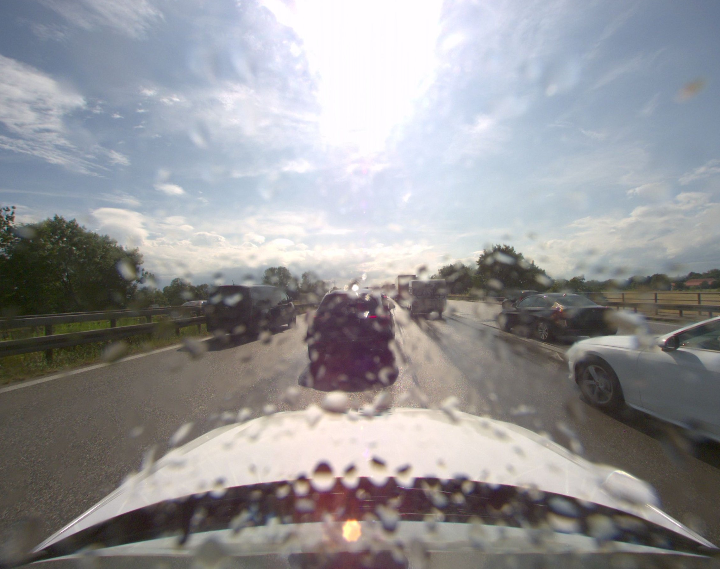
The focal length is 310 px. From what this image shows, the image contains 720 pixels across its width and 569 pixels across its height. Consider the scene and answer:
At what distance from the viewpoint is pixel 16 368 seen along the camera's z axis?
627 cm

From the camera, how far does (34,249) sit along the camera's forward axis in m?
27.8

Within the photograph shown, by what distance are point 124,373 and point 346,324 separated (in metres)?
4.62

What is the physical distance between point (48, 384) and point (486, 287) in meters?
59.2

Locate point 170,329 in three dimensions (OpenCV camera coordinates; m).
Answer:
(-6.53, 1.54, 10.64)

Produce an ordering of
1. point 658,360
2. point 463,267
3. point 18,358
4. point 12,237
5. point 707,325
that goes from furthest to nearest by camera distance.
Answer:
point 463,267, point 12,237, point 18,358, point 658,360, point 707,325

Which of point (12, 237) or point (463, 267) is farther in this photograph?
point (463, 267)

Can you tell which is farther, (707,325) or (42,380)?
(42,380)

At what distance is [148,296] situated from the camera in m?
75.5

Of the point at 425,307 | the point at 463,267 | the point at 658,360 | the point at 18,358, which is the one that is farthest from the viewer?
the point at 463,267

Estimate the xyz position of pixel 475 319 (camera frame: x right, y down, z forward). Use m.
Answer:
(6.29, 1.89, 16.64)

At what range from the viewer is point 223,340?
10.5 metres

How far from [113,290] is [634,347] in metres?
44.5

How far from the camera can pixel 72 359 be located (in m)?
7.44

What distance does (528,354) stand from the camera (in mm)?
7127

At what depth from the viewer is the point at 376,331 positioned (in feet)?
19.5

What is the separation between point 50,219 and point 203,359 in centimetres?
3551

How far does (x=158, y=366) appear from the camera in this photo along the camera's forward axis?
6764 mm

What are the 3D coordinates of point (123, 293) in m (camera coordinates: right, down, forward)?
(-27.93, 1.07, 36.50)

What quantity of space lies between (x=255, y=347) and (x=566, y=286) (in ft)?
147

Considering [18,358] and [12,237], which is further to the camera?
[12,237]

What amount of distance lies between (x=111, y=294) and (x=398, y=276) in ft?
117

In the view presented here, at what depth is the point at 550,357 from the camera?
695 cm
